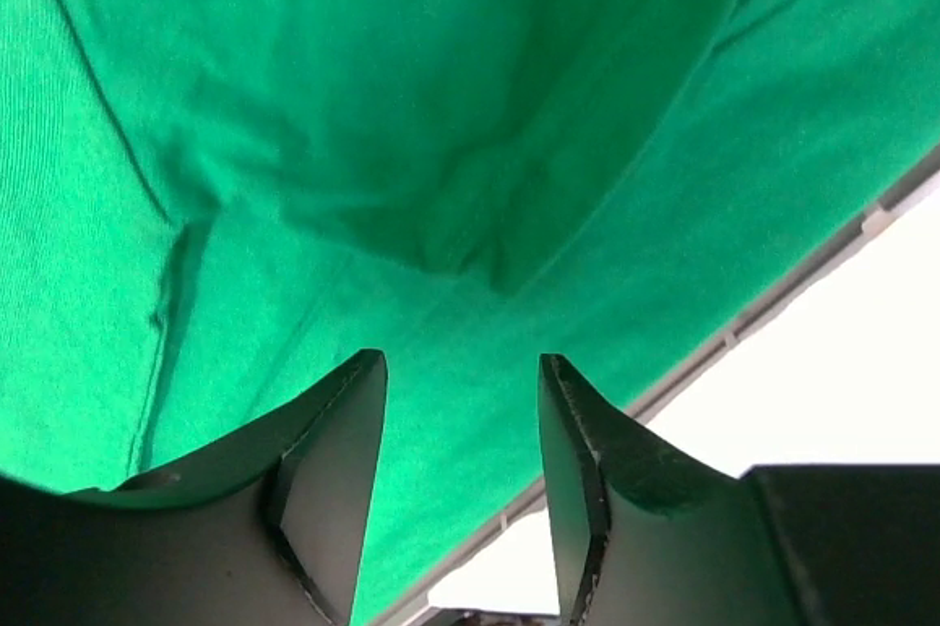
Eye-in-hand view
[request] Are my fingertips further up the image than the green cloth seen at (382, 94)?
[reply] no
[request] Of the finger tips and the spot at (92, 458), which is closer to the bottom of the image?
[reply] the spot at (92, 458)
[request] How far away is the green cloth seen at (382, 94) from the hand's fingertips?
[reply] 2.5 inches
